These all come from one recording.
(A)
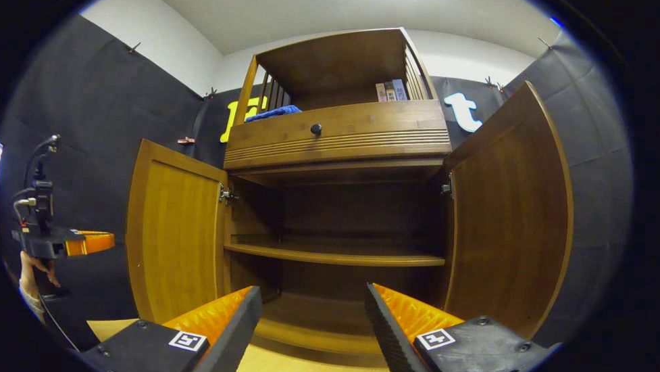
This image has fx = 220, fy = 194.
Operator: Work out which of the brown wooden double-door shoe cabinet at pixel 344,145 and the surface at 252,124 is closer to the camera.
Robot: The brown wooden double-door shoe cabinet at pixel 344,145.
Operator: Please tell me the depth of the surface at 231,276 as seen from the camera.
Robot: Roughly 0.521 metres.
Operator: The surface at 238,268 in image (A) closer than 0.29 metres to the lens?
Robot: No.
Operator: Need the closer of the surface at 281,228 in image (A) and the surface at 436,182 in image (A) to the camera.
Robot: The surface at 436,182 in image (A).
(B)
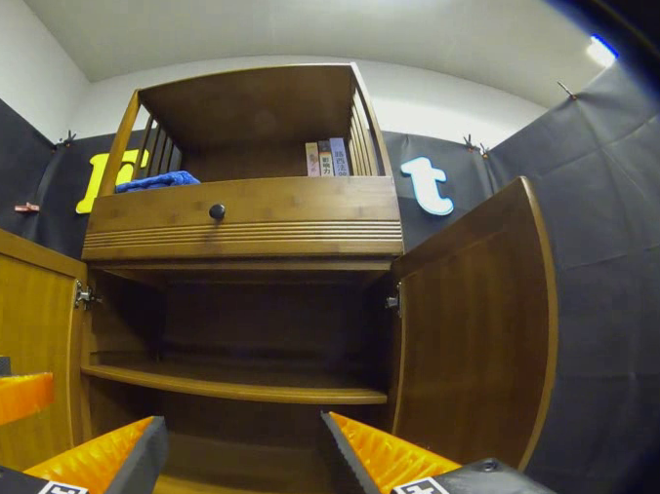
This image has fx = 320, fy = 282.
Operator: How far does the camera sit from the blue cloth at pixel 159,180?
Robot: Roughly 0.546 metres.
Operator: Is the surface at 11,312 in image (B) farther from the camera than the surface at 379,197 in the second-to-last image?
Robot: No.
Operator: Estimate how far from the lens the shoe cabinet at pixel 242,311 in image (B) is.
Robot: Roughly 0.783 metres.
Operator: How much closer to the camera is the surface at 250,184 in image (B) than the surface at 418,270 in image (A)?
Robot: 0.197 metres.
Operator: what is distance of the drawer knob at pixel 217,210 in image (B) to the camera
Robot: Roughly 0.464 metres.
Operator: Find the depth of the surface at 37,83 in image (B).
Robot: Roughly 0.973 metres.
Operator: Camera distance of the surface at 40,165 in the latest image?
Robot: Roughly 0.850 metres.
